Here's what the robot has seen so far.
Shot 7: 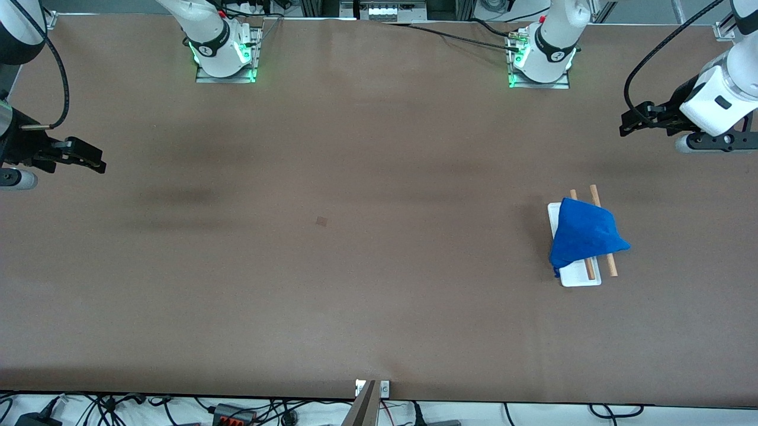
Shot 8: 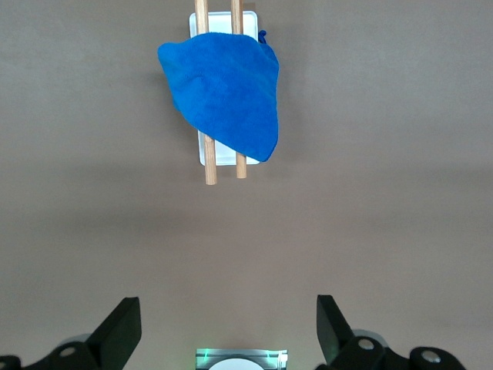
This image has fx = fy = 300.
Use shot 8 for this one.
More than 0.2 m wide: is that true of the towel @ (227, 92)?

nope

